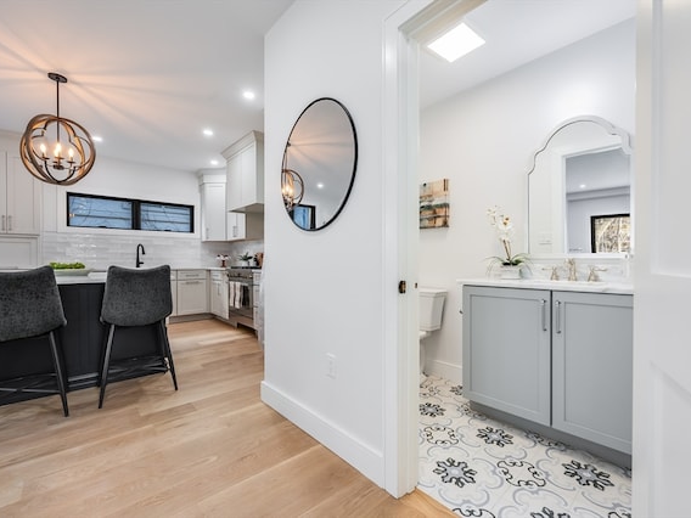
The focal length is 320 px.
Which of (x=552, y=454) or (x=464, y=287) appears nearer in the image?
(x=552, y=454)

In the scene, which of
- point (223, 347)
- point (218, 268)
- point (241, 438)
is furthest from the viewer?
point (218, 268)

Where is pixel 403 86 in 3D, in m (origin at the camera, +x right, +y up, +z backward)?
(0.25, 0.75, -1.38)

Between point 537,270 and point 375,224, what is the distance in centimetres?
141

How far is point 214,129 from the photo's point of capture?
402 cm

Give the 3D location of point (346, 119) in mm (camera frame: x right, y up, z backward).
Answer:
(6, 714, -1641)

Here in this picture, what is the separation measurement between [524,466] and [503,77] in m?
2.57

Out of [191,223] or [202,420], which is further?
[191,223]

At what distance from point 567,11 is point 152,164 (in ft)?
18.9

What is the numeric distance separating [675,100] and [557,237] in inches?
72.7

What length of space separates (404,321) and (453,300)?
1.42 metres

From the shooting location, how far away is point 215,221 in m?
5.54

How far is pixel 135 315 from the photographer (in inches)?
96.9

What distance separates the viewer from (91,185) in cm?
493

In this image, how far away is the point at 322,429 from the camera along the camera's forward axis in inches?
69.7

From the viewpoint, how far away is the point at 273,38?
226 cm

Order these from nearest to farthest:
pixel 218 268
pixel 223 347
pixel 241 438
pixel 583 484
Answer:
pixel 583 484 < pixel 241 438 < pixel 223 347 < pixel 218 268

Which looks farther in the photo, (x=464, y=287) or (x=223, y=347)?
(x=223, y=347)

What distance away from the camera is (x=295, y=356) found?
6.71ft

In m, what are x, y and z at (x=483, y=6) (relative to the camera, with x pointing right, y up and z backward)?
(0.78, 1.43, -1.78)

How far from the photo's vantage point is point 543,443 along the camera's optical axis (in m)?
1.75

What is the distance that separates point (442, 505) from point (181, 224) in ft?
18.9

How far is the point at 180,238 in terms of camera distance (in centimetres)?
568
